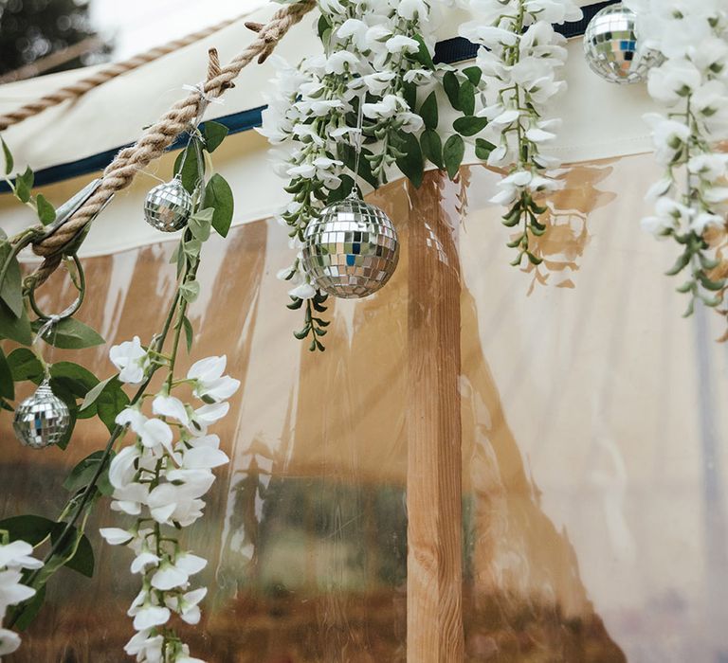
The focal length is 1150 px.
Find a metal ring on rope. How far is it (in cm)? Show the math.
Pixel: (67, 310)
Edges: (39, 335), (84, 274)
Span in pixels = sqrt((84 - 39)^2 + (335 - 274)^2) = 76 px
True span: about 8.2 cm
Distance from the camera = focal length * true span / span in pixels = 1150 * 8.2 / 76 = 124.1 cm
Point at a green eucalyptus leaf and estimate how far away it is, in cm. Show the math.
Pixel: (70, 334)
Edges: (33, 330), (104, 341)
Span in pixels = sqrt((104 - 33)^2 + (341 - 330)^2) = 72 px
True span: about 7.7 cm
Distance from the camera = focal length * true span / span in pixels = 1150 * 7.7 / 72 = 123.0 cm
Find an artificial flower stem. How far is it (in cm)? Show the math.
Pixel: (102, 460)
Edges: (11, 625), (193, 267)
Span in pixels = sqrt((193 - 11)^2 + (625 - 267)^2) = 402 px
True span: about 40.0 cm
Distance from the camera = focal length * true span / span in pixels = 1150 * 40.0 / 402 = 114.4 cm
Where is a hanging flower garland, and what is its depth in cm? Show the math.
Pixel: (166, 493)
Edges: (154, 658), (172, 363)
Span in pixels = sqrt((172 - 154)^2 + (658 - 363)^2) = 296 px
True span: about 28.3 cm
Distance from the camera = focal length * true span / span in pixels = 1150 * 28.3 / 296 = 109.9 cm
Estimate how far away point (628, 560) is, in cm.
112.1
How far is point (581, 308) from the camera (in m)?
1.190
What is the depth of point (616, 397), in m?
1.158
